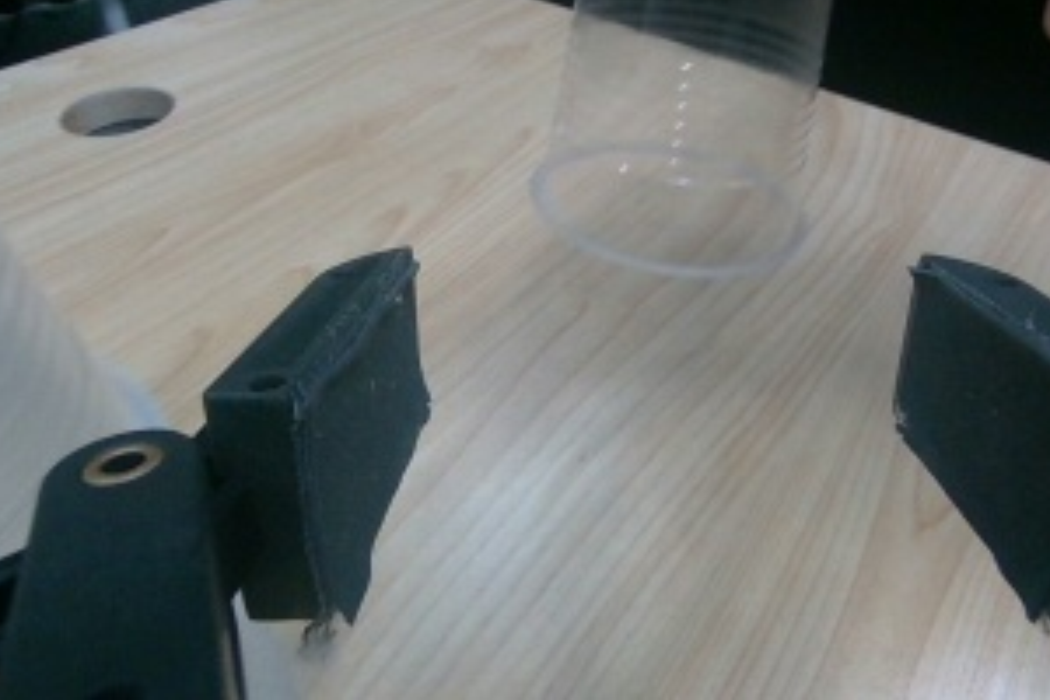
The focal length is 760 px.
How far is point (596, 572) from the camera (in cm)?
19.8
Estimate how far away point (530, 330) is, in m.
0.27
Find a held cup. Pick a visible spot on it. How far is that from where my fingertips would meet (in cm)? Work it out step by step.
Where the fingertips would meet: at (656, 331), depth ≈ 11.4 cm
Held cup: at (684, 85), depth ≈ 15.5 cm
Ahead = object depth − fingertip depth = 15.5 − 11.4 = 4.1 cm
Right of the fingertips ≈ 0.9 cm
Down from the fingertips ≈ -4.7 cm
Straight-line distance = √(ahead² + right² + down²) = √(4.1² + 0.9² + (-4.7)²) = 6.3 cm
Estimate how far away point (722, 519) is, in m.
0.21
